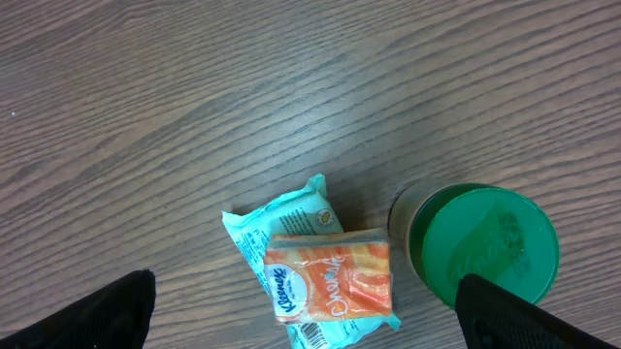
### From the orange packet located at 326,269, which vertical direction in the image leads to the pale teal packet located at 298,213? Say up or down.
up

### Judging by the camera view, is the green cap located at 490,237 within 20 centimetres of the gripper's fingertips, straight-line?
yes

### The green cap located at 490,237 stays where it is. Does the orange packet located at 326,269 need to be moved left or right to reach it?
right

